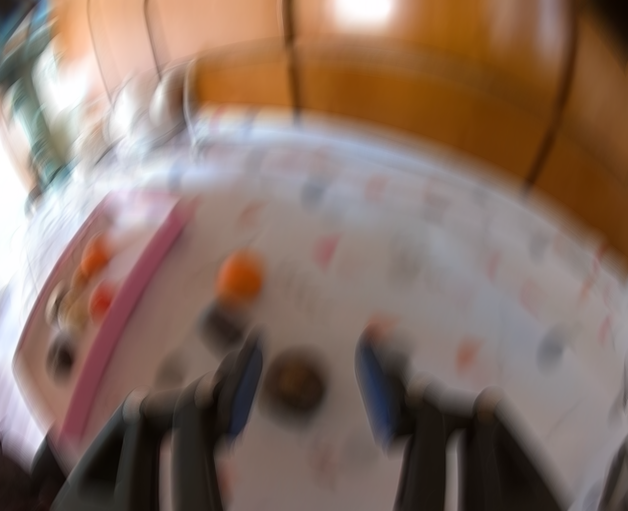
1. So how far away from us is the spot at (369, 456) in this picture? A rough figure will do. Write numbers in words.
fourteen centimetres
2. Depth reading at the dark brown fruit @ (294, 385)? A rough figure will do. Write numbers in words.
fifteen centimetres
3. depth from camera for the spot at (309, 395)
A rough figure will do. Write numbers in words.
fifteen centimetres
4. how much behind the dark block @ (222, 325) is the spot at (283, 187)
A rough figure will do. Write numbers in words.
thirteen centimetres
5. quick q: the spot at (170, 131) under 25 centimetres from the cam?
no
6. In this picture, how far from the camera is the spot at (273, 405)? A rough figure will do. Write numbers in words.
fifteen centimetres
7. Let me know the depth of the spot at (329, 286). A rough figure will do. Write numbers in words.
twenty-three centimetres
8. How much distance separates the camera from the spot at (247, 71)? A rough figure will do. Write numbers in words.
thirty-six centimetres
